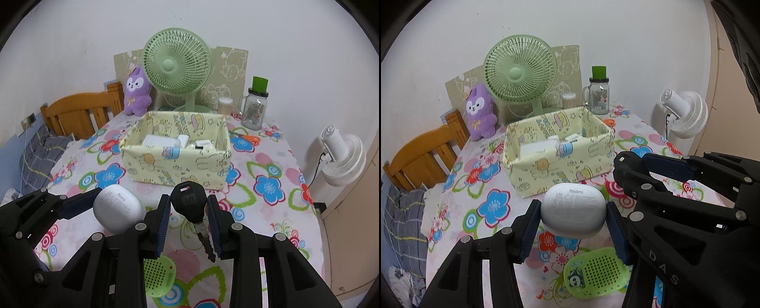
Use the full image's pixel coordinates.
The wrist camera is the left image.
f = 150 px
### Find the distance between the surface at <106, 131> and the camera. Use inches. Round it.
19 inches

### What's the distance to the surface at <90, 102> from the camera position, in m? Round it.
0.64 metres

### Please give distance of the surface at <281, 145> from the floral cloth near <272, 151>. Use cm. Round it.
6 centimetres

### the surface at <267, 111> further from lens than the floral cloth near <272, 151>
Yes

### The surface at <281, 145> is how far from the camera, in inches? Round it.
16 inches

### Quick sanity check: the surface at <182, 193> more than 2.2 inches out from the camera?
Yes

